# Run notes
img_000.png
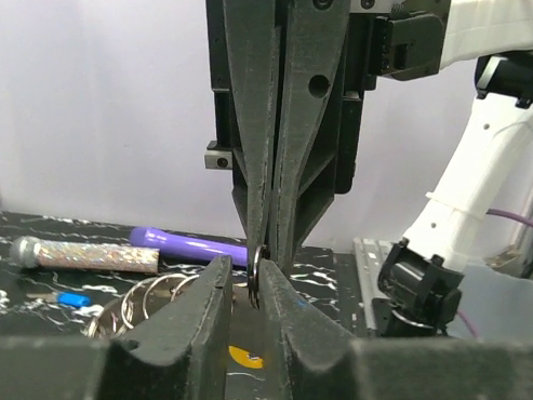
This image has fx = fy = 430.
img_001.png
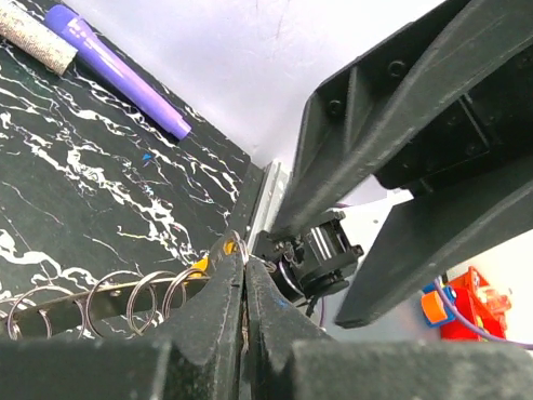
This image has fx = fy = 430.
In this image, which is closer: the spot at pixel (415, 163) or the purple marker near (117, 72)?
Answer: The spot at pixel (415, 163).
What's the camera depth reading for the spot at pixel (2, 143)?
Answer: 0.421 m.
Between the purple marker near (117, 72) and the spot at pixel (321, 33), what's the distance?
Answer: 0.298 m.
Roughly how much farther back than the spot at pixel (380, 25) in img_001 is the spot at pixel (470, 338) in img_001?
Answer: 0.177 m.
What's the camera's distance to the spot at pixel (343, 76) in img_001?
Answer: 0.176 m.
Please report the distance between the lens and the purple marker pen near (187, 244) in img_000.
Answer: 0.705 m.
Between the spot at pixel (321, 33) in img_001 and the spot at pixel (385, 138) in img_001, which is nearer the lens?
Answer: The spot at pixel (385, 138) in img_001.
